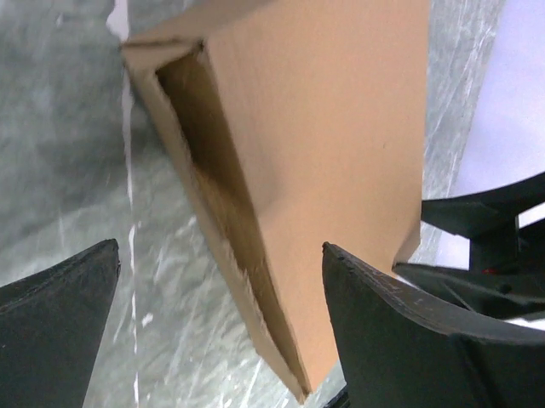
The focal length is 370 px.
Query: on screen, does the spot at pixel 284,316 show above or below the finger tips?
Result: In the image, the spot at pixel 284,316 is below the finger tips.
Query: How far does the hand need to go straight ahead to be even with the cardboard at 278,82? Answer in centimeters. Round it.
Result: 6 centimeters.
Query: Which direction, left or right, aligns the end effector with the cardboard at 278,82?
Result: The cardboard at 278,82? right.
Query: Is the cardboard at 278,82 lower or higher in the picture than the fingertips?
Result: The cardboard at 278,82 is higher in the picture.
